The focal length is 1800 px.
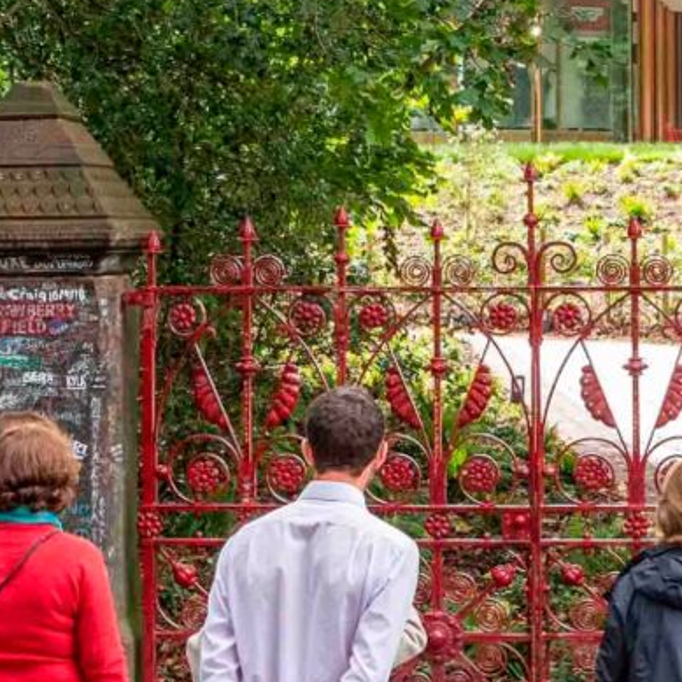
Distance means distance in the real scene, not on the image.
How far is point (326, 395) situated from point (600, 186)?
67.0ft

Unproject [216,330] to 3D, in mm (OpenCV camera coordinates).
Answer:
(-685, -58, 9908)

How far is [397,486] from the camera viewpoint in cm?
751

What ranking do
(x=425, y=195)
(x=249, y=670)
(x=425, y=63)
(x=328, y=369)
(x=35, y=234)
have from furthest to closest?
(x=328, y=369) > (x=425, y=195) > (x=425, y=63) > (x=35, y=234) > (x=249, y=670)

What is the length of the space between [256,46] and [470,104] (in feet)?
6.48

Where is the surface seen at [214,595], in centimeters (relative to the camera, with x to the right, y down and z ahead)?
(-29, 58, 413)

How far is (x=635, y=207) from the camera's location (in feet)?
72.9

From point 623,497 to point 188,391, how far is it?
4.13m

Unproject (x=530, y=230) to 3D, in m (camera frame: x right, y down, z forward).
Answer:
(0.79, -0.46, 7.52)

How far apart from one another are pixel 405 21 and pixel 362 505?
15.3 ft

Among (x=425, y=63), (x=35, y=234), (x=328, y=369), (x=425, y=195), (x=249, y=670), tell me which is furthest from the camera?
(x=328, y=369)

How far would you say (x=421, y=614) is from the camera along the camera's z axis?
7.90m

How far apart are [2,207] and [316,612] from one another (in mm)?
3883

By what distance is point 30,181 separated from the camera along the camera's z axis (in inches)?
295

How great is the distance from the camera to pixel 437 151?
918 inches

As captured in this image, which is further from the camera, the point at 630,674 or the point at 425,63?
the point at 425,63

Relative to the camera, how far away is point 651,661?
4636 millimetres

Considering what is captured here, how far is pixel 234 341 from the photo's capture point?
1013 centimetres

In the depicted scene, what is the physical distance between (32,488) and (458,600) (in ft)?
11.6

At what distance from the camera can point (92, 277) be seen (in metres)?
7.40

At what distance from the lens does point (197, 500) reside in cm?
774

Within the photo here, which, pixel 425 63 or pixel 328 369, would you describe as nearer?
pixel 425 63

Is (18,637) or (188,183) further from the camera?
(188,183)
